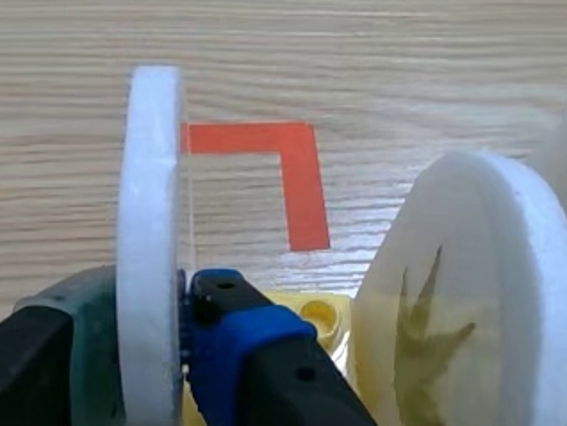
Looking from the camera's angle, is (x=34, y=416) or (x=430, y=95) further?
(x=430, y=95)

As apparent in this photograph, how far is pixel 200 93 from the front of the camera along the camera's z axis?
20.5 centimetres

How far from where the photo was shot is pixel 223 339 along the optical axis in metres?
0.098

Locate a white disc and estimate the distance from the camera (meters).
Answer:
[152, 152], 0.090 meters

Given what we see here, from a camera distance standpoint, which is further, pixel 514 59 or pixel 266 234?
pixel 514 59

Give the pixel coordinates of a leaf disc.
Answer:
[478, 350]

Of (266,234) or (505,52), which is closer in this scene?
(266,234)

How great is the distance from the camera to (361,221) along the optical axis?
191 mm

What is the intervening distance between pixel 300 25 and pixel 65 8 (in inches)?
2.87

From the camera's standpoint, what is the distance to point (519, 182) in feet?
0.283

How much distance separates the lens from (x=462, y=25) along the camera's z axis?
0.233 m

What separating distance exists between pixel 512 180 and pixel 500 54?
154 mm

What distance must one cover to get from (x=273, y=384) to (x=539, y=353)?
0.104 feet

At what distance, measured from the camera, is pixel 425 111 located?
0.213 metres

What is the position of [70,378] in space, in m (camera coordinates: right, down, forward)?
(-0.030, 0.023, 0.094)

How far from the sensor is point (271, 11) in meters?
0.225

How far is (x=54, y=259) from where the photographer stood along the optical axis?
173 millimetres

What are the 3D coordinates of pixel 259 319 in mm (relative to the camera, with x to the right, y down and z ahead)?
(-4, 15, 99)
